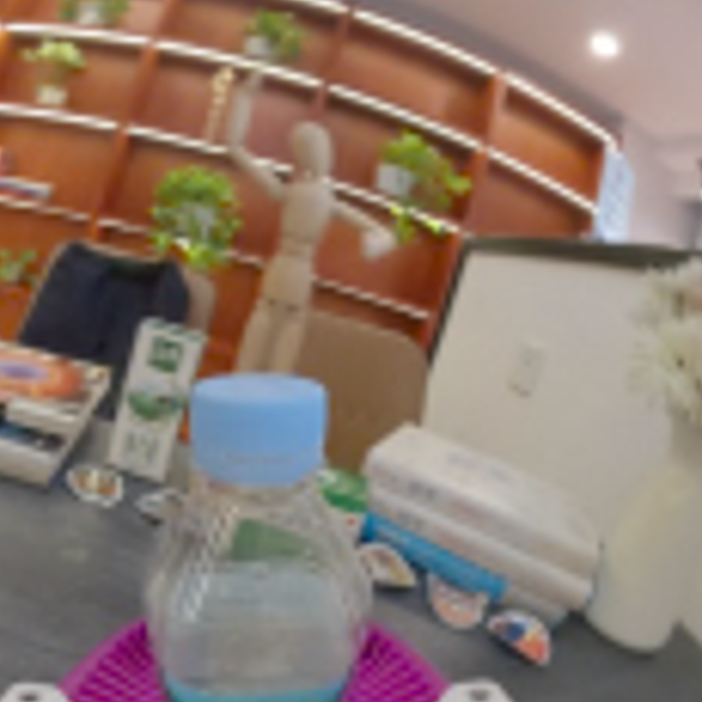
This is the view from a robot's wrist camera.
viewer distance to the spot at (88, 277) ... 0.95 m
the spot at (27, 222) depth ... 2.16 m
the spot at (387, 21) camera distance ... 2.14 m
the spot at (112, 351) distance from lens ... 0.94 m
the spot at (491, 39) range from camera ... 2.24 m
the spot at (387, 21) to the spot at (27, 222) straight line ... 1.96 m
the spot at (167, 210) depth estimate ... 2.10 m
